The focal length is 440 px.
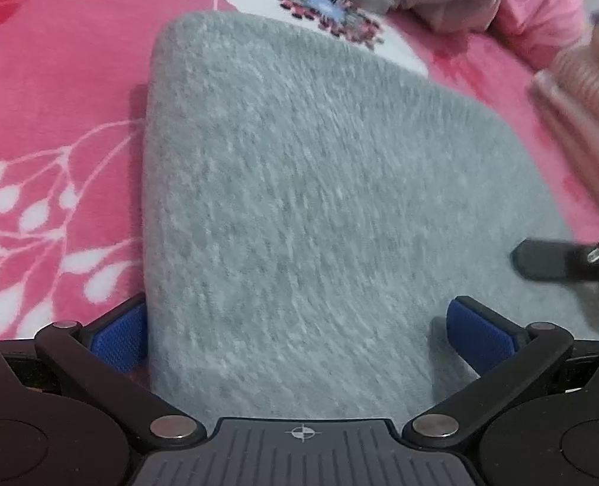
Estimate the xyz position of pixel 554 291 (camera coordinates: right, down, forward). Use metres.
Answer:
(0.122, 0.026, 0.187)

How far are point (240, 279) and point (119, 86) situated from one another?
0.453 feet

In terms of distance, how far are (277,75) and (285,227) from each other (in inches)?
2.79

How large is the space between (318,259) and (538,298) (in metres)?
0.107

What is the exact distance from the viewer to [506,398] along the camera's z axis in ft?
0.236

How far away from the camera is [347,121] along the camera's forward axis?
18.6cm

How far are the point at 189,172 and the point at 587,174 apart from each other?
0.591 m

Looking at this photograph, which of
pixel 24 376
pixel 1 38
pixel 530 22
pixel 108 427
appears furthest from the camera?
pixel 530 22

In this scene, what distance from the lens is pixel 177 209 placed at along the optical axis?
0.462ft

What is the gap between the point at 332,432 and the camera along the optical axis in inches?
2.65

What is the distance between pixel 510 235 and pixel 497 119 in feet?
0.309

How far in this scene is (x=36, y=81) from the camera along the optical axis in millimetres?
177

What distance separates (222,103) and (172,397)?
106 millimetres

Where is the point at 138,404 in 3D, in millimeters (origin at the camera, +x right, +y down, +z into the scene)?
(-28, 29, 72)

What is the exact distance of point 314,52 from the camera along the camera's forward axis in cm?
19.3

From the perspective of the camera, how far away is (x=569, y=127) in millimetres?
551

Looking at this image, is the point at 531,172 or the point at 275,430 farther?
the point at 531,172

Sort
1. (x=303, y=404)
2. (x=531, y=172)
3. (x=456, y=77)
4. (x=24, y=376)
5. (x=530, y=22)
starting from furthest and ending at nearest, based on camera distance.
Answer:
(x=530, y=22) → (x=456, y=77) → (x=531, y=172) → (x=303, y=404) → (x=24, y=376)

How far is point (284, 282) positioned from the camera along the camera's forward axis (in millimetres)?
139

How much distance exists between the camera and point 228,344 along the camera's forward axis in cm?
12.1

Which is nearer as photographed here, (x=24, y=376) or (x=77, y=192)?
(x=24, y=376)

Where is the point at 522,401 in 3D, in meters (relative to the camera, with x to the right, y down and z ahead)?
(0.043, 0.032, 0.075)

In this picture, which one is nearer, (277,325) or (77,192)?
(277,325)
